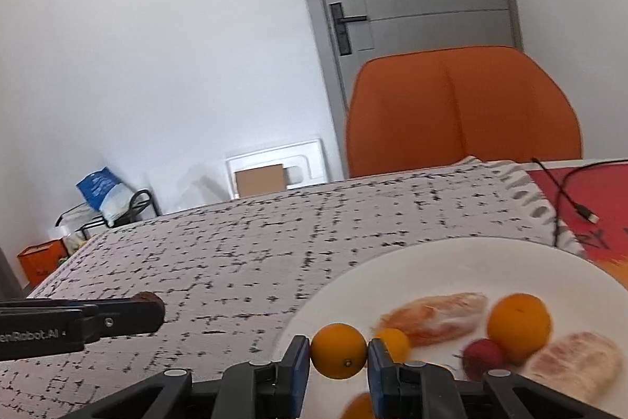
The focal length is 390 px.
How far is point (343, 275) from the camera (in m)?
0.257
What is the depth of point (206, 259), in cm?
39.9
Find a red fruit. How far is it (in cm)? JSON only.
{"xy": [482, 354], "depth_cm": 18.9}
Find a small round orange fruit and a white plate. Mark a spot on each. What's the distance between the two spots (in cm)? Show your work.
Small round orange fruit: at (337, 347), depth ≈ 12.6 cm
White plate: at (582, 297), depth ≈ 20.1 cm
Offset across the image ≈ 14.5 cm
Depth offset = 20.1 − 12.6 = 7.5 cm
Straight-line distance = √(offset across the image² + depth offset²) = √(14.5² + 7.5²) = 16.3 cm
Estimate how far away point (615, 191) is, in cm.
37.0
